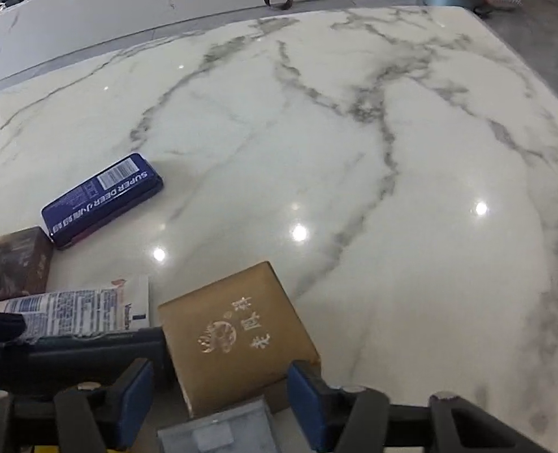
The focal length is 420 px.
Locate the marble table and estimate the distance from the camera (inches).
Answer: (x=399, y=159), 12 inches
